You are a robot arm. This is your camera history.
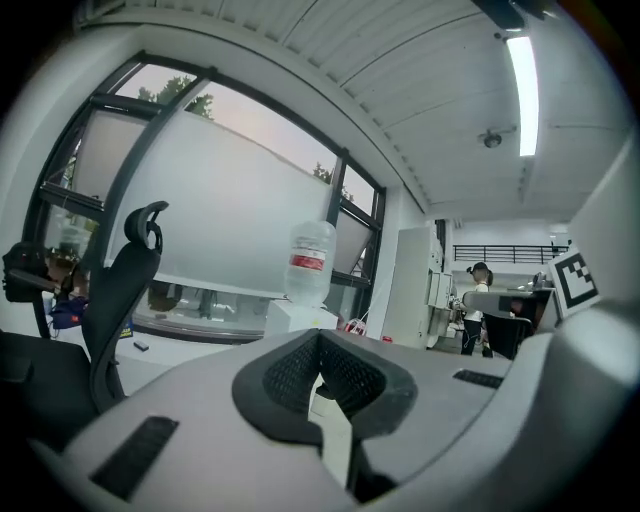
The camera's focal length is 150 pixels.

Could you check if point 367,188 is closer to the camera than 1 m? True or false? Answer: false
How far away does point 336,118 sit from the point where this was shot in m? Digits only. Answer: 1.31
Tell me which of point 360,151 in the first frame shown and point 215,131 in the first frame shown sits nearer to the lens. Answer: point 215,131 in the first frame shown
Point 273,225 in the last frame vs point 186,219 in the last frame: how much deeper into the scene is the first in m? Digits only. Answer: 0.40
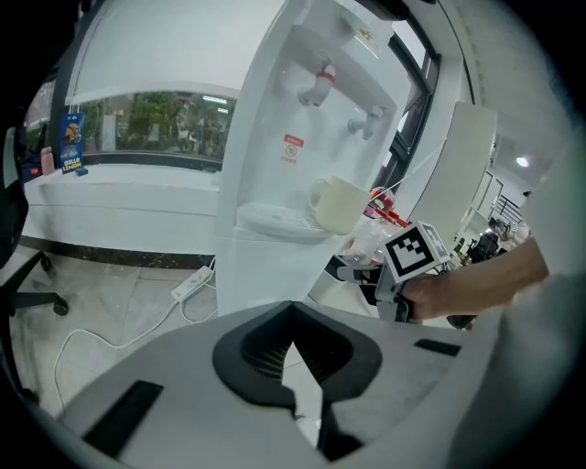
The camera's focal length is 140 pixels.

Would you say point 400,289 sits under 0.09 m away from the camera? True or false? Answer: false
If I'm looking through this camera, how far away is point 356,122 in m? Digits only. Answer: 0.21
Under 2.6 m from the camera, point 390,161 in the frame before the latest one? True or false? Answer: true
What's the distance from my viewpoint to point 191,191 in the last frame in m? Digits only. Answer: 0.39
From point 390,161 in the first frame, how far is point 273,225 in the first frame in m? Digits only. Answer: 1.78
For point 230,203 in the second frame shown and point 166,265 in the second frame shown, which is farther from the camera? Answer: point 166,265 in the second frame shown
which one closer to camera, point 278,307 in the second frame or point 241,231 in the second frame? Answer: point 278,307 in the second frame
